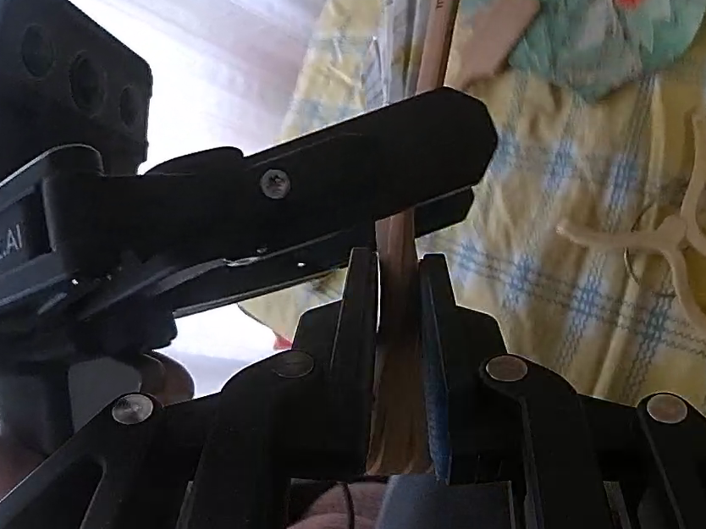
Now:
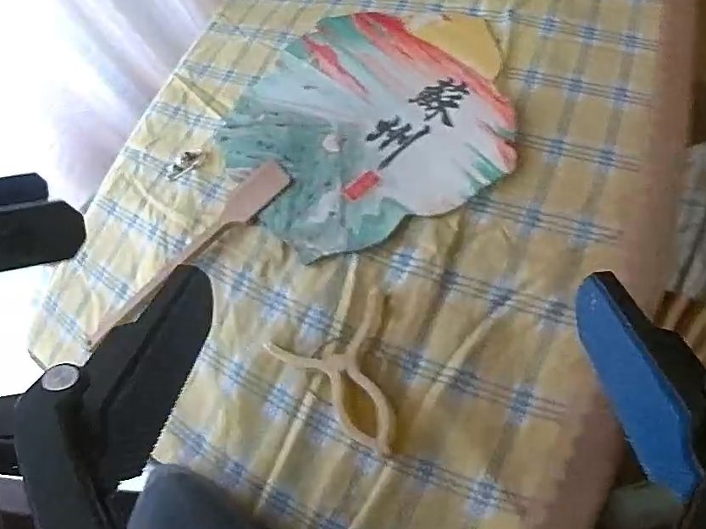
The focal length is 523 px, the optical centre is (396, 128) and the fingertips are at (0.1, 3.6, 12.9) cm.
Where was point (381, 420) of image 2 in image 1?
out of view
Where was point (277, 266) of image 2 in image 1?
[549, 117]
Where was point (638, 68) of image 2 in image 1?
out of view
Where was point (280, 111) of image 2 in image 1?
out of view
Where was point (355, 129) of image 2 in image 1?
out of view
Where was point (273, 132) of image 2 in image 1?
out of view
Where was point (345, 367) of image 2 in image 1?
[683, 235]
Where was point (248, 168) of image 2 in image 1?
[479, 7]
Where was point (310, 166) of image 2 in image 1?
out of view
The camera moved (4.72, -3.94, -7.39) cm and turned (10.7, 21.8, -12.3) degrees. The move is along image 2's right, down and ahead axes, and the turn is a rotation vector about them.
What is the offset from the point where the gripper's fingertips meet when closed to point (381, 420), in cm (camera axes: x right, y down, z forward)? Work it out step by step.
In image 1: out of view, so can't triangulate
Estimated depth: about 22.2 cm
Right of the camera: about -0.7 cm
Down from the camera: about 13.9 cm
Offset = (right, down, depth) - fingertips = (-0.7, 13.9, 22.2) - (0.1, 3.6, 12.9) = (-0.8, 10.3, 9.3) cm
Would the fingertips close on that exact spot? no
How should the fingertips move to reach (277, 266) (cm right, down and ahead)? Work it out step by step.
In image 1: (549, 117)
Lens distortion: too large to triangulate
Estimated depth: about 29.5 cm
Right of the camera: about -7.0 cm
Down from the camera: about 8.1 cm
Offset = (right, down, depth) - fingertips = (-7.0, 8.1, 29.5) - (0.1, 3.6, 12.9) = (-7.1, 4.5, 16.6) cm
Would the fingertips close on that exact spot? no
